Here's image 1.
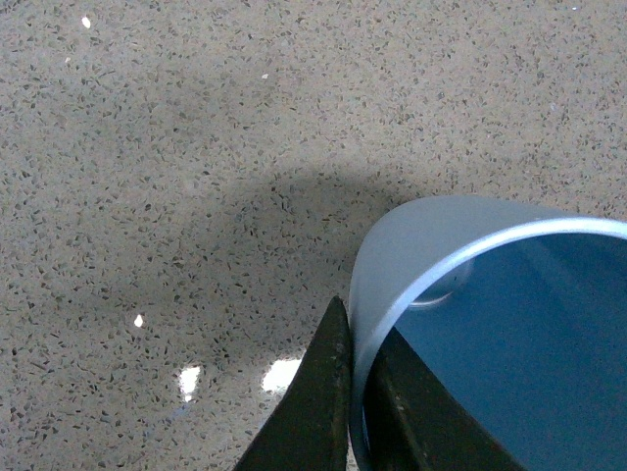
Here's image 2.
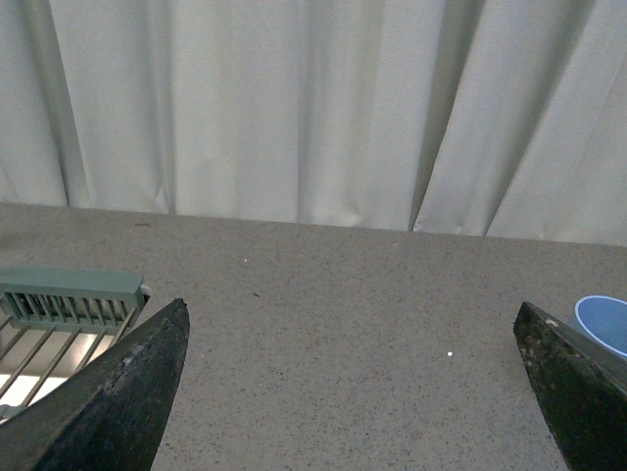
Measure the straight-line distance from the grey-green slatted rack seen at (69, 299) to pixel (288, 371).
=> 29.2cm.
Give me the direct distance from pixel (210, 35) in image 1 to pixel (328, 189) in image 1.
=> 9.2cm.
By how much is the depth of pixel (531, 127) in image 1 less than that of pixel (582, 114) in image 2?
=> 32.8cm.
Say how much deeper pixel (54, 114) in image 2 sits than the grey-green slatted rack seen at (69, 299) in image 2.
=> 11.7cm.
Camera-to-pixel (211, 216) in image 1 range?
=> 17.7cm.
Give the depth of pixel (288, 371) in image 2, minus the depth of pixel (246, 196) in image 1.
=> 23.6cm.
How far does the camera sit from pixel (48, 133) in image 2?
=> 60.6cm.
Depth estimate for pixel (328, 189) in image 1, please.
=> 18.7cm.
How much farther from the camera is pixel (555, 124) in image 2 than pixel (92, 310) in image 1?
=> 38.0cm.
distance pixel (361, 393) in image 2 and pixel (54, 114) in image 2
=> 60.4cm.
